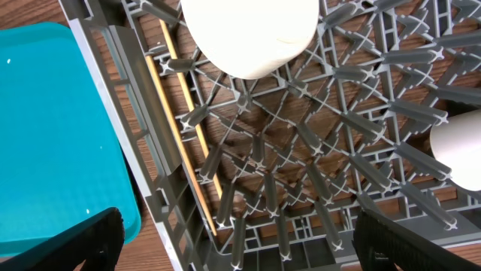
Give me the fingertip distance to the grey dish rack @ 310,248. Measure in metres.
0.267 metres

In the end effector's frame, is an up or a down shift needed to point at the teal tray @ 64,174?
Down

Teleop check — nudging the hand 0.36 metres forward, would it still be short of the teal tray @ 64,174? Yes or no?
No

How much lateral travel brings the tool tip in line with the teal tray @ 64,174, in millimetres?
250 millimetres left

